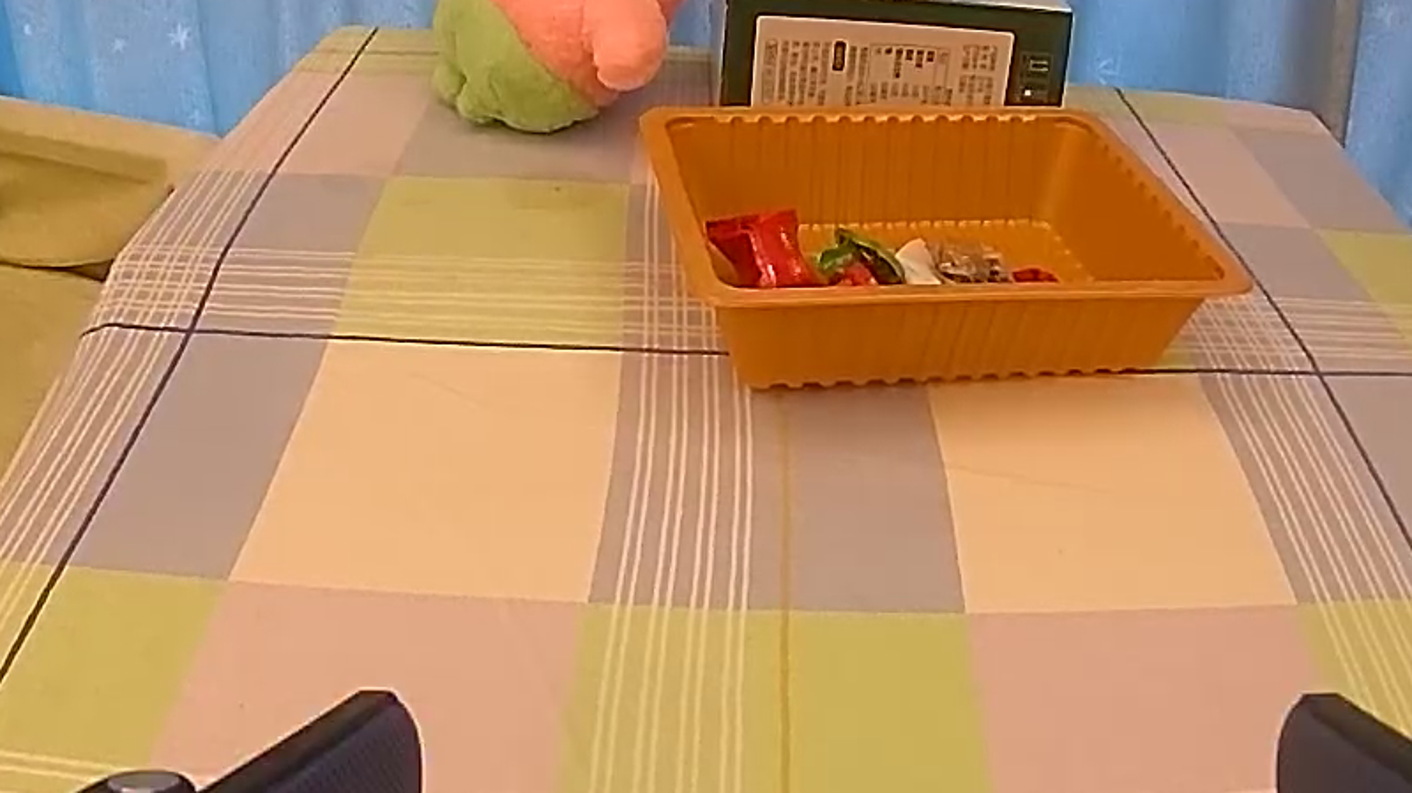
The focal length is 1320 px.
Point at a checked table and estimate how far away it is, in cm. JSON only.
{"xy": [463, 488], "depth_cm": 55.0}
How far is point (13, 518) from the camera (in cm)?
48.8
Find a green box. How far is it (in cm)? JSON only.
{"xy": [896, 46], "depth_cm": 76.2}
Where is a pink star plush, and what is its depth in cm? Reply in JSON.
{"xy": [578, 2], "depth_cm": 78.6}
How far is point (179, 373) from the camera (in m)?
0.590
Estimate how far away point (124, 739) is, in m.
0.412
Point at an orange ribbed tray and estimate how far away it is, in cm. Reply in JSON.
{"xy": [941, 338], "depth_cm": 61.8}
